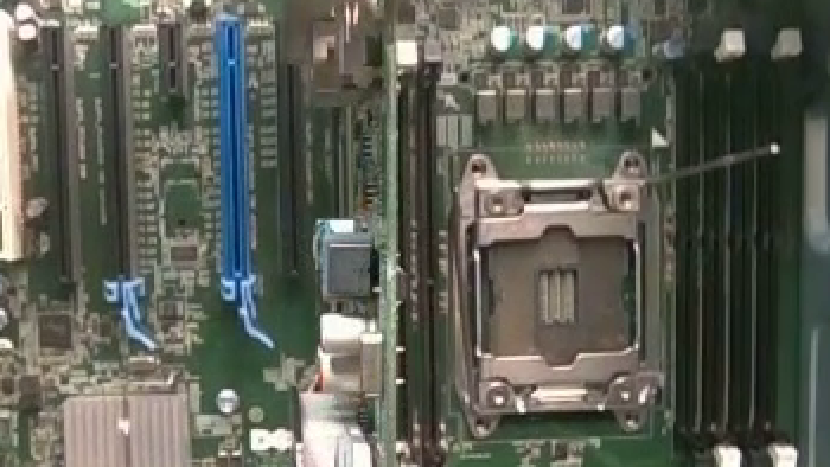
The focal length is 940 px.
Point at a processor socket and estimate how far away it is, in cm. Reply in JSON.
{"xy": [551, 271], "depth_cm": 33.8}
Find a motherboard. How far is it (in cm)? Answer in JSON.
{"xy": [572, 98], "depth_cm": 33.1}
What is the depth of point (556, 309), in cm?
33.9
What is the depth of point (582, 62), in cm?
33.5
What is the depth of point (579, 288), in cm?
33.9
